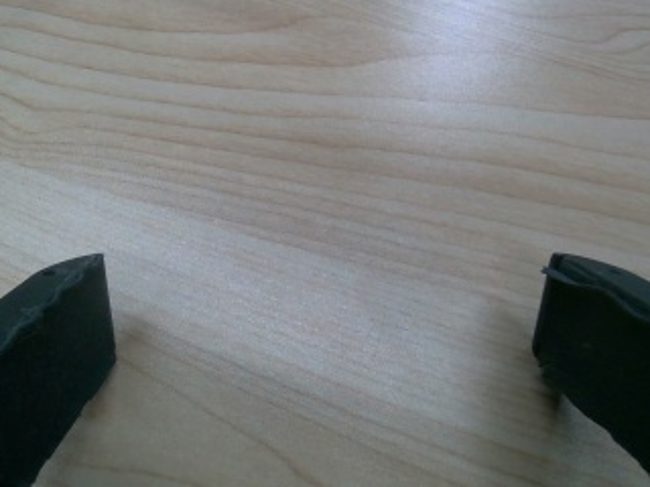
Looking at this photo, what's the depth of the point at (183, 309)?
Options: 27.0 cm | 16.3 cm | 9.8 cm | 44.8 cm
9.8 cm
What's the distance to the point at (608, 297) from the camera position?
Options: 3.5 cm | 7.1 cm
7.1 cm
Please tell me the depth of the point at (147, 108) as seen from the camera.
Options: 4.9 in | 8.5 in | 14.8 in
4.9 in
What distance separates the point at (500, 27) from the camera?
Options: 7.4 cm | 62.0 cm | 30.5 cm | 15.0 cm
15.0 cm
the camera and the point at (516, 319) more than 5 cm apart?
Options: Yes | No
Yes
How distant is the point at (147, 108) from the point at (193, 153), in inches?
0.9 in
